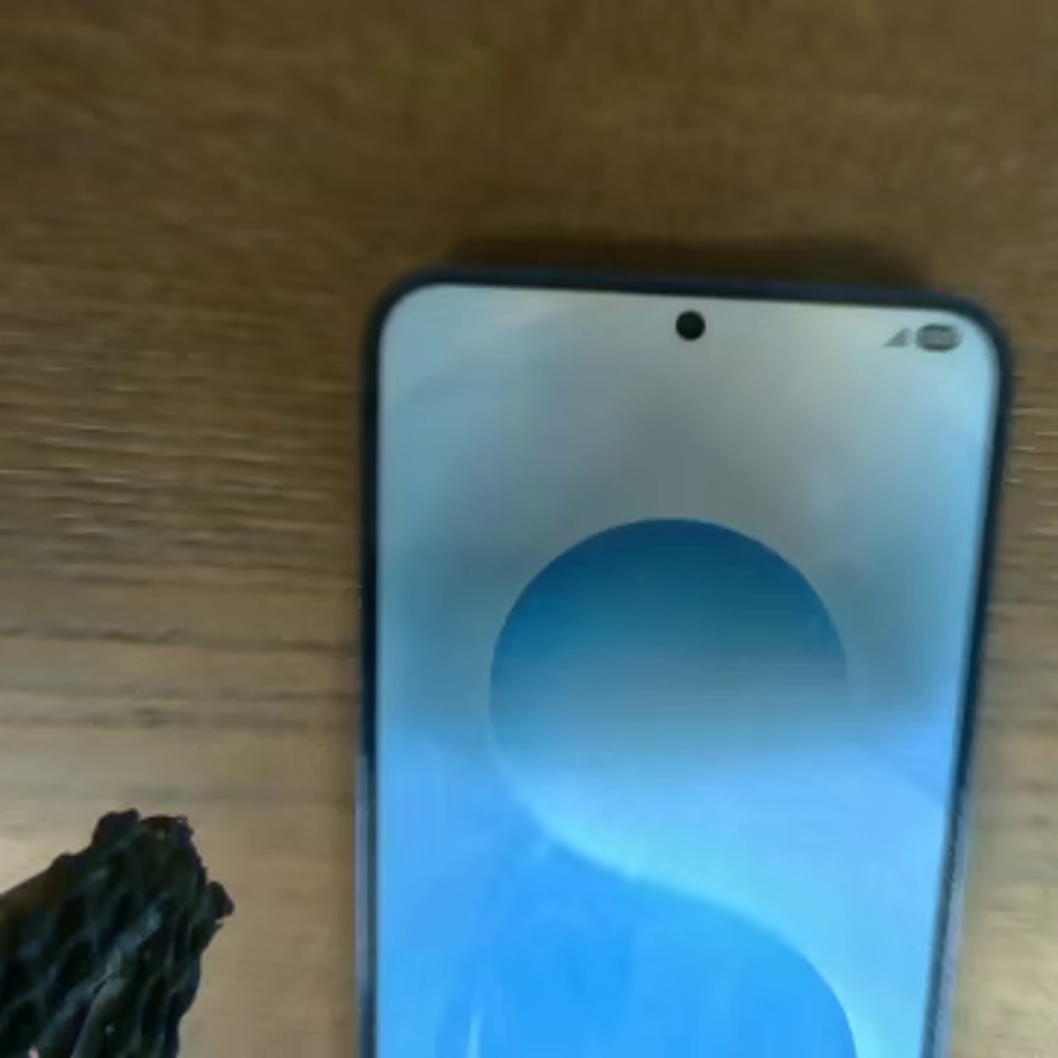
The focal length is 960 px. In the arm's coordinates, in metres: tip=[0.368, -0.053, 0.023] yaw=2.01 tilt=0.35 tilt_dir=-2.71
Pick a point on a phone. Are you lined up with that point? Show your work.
Phone: at (680, 465)
Going straight down, the gripper lands at: (651, 777)
Error right in the picture ≈ 0.003 m
Error up in the picture ≈ 0.039 m
Picture right, in the arm's axes = (cos(yaw), sin(yaw)) = (cos(2.01), sin(2.01)) = (-0.425, 0.905)
Picture up, in the arm's axes = (-sin(yaw), cos(yaw)) = (-0.905, -0.425)
Move = error right × picture right + error up × picture up = 0.003 × (-0.425, 0.905) + 0.039 × (-0.905, -0.425) = (-0.037, -0.014) m
Goal = tip + move = (0.368, -0.053) + (-0.037, -0.014) = (0.331, -0.067) m
Length of the move = √((-0.037)² + (-0.014)²) = 0.040 m
Lined up (within 0.02 m)? 0.040 ≥ 0.02, so no
